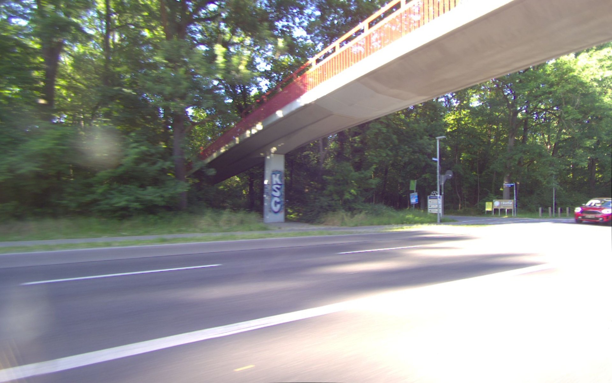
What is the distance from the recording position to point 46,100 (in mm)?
15184

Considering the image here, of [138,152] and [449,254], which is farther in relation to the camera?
[138,152]

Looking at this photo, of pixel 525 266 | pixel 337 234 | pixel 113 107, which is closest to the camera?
pixel 525 266

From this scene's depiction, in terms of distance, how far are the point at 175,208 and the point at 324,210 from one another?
8578 millimetres

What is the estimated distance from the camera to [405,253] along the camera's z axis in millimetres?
7795

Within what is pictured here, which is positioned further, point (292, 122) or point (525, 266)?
point (292, 122)

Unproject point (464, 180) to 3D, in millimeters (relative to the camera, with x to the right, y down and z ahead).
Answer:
(17352, -1450, 34954)

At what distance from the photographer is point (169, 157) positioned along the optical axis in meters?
15.2

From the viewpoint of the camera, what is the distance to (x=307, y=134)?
56.6 ft

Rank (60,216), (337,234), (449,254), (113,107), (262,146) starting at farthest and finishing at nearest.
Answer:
(262,146), (113,107), (60,216), (337,234), (449,254)

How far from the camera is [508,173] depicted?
100ft

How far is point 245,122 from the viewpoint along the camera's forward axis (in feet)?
60.9

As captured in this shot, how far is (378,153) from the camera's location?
2283 cm

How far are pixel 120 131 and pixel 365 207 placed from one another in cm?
1477

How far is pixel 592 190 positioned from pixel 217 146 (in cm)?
4555

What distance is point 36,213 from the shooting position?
43.5ft

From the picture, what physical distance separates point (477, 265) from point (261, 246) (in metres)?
5.10

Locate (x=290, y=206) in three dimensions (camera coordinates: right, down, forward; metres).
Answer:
(-1.44, 0.95, 24.80)

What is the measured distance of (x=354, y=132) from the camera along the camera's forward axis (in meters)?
26.1

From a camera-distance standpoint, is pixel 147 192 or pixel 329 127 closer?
pixel 147 192

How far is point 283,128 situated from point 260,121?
124 centimetres

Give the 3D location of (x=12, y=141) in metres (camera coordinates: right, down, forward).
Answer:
(-11.62, -1.96, 12.34)

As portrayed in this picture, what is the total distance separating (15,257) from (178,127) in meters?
10.8
